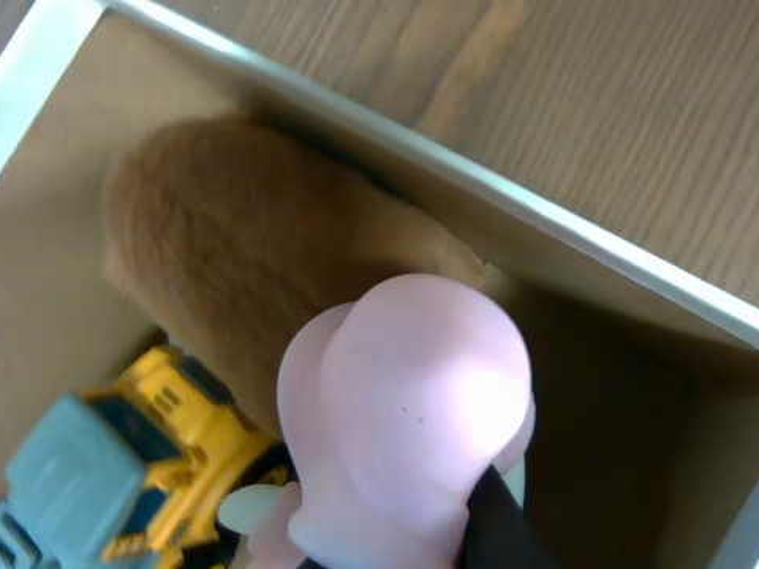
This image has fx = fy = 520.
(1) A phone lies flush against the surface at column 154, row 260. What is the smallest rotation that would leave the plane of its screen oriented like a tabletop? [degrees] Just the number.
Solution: 12
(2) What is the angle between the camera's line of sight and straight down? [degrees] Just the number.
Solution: 24
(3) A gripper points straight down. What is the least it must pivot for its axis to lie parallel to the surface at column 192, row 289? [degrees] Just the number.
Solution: 61
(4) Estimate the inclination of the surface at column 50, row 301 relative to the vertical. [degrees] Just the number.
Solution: 3
